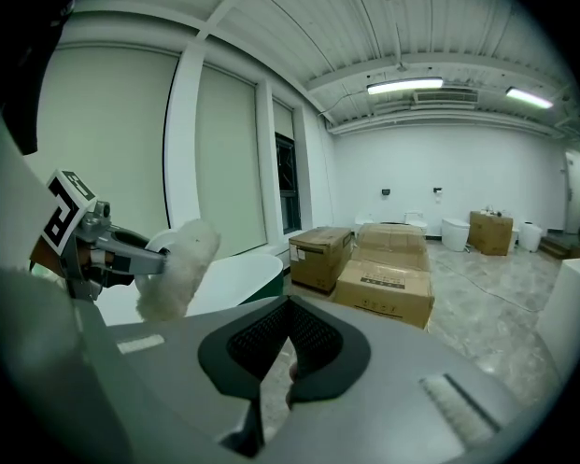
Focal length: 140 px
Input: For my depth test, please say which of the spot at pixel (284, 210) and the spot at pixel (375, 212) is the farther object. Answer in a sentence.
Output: Of the spot at pixel (284, 210) and the spot at pixel (375, 212), the one farther from the camera is the spot at pixel (375, 212).
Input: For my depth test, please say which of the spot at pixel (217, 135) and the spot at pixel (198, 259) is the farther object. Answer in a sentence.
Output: Of the spot at pixel (217, 135) and the spot at pixel (198, 259), the one farther from the camera is the spot at pixel (217, 135).
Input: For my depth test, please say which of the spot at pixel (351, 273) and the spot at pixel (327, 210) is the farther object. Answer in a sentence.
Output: Of the spot at pixel (351, 273) and the spot at pixel (327, 210), the one farther from the camera is the spot at pixel (327, 210).
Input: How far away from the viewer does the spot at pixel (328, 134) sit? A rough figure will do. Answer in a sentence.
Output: Seen from the camera, the spot at pixel (328, 134) lies at a depth of 2.7 m.
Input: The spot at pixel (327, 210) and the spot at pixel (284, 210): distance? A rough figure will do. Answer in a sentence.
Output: In the real scene, the spot at pixel (327, 210) and the spot at pixel (284, 210) are separated by 0.9 m, point to point.
